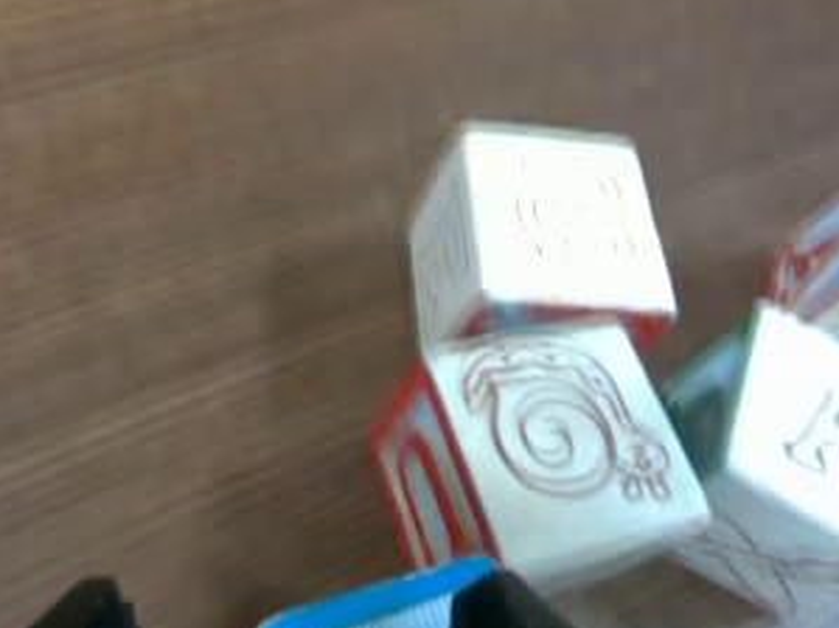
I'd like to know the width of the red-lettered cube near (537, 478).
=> Approximately 41 millimeters
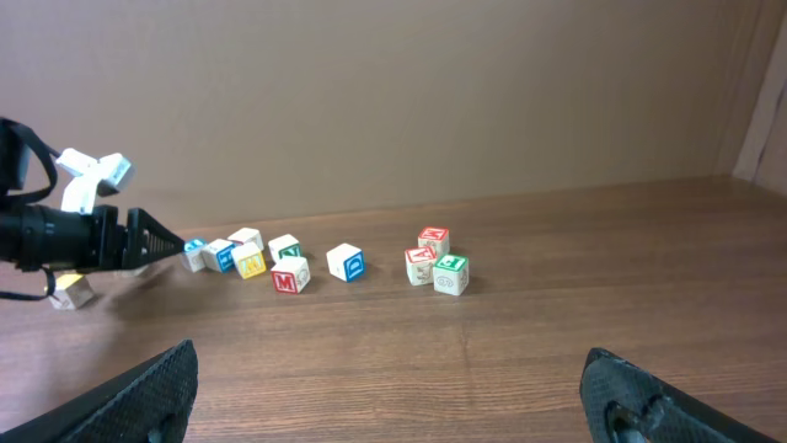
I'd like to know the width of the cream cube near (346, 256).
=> Approximately 41 millimeters
